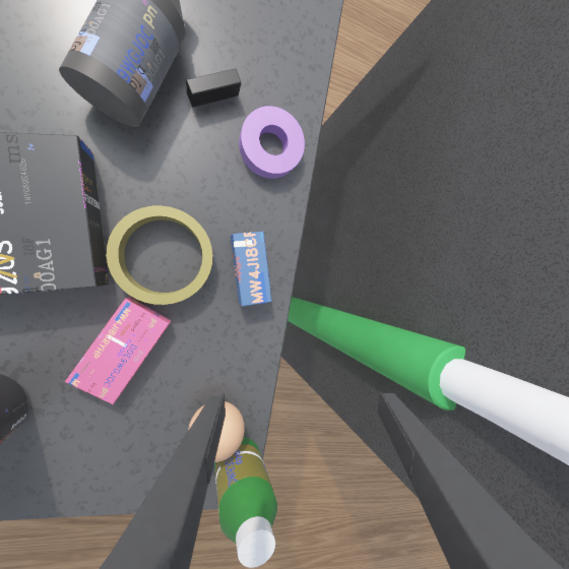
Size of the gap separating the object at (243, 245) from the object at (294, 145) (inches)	2.5
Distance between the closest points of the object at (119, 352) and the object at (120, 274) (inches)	0.2
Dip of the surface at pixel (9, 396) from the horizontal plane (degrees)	90
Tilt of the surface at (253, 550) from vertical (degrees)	90
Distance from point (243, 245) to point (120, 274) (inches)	4.7
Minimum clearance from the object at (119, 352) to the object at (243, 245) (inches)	2.9
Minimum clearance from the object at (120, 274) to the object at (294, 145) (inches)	3.4
